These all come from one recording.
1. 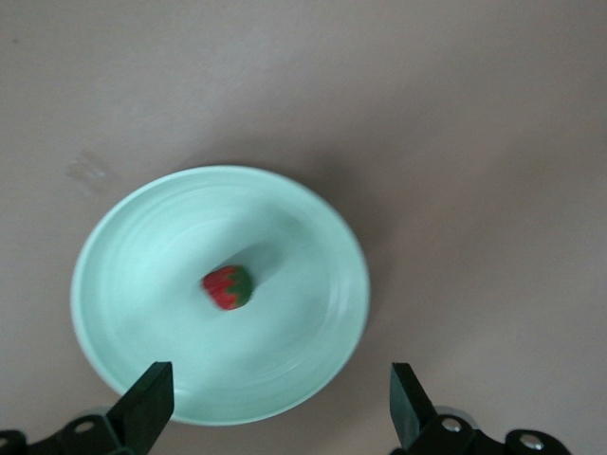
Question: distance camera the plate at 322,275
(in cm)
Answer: 27.5 centimeters

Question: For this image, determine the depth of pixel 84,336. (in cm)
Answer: 24.3 centimeters

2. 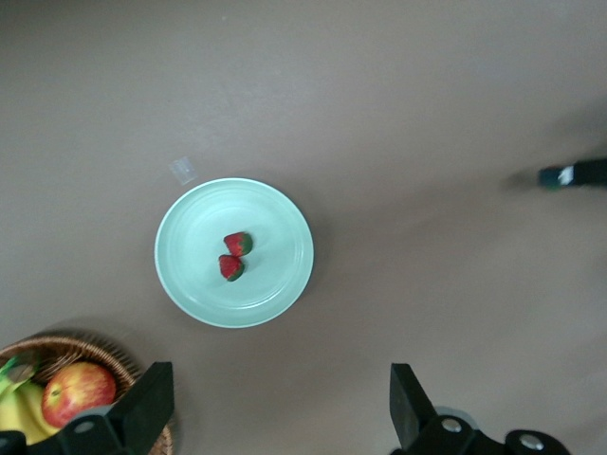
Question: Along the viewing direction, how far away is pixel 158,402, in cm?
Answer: 13.5 centimeters

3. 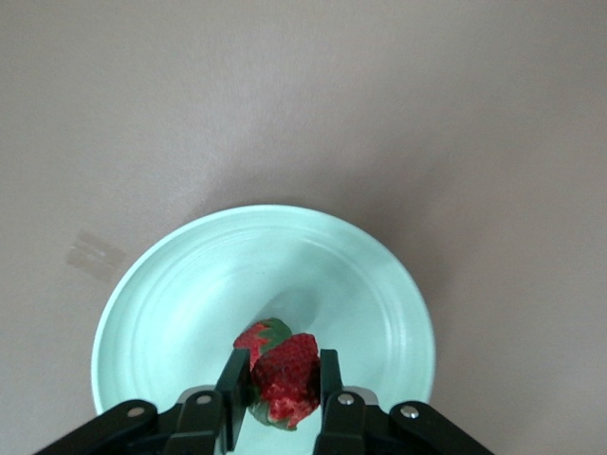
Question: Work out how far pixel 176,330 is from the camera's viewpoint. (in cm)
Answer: 22.6 centimeters

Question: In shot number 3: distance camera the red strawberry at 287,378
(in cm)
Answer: 14.2 centimeters

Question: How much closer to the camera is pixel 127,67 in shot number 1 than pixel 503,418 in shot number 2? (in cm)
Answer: 37.9 centimeters

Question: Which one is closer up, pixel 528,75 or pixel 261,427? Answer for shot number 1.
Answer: pixel 528,75

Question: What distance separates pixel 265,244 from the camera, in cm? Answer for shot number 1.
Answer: 26.5 centimeters

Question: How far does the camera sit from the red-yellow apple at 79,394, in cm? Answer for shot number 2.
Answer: 42.9 centimeters

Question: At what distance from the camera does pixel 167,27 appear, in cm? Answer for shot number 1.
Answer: 22.2 centimeters

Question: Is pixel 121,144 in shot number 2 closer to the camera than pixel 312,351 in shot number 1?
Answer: no

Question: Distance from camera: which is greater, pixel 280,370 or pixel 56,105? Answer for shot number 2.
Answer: pixel 280,370

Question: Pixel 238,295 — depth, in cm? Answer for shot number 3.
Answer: 22.8 centimeters

